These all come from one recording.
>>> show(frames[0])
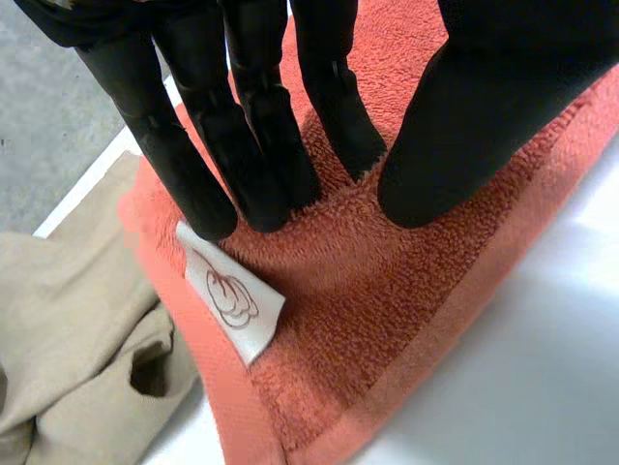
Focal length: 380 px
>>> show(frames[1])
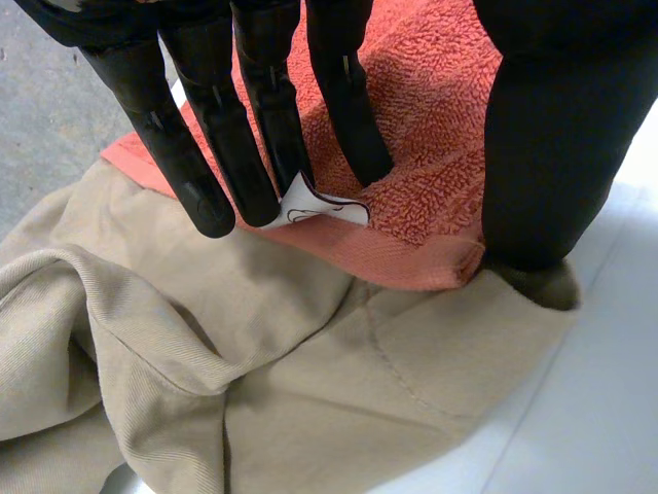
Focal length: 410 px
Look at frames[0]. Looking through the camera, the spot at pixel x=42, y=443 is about one hundred seventy-seven millimetres away.
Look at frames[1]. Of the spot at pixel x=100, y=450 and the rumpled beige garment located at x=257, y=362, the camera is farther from the spot at pixel x=100, y=450.
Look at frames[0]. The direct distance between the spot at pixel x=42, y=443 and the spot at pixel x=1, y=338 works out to ninety-three millimetres.
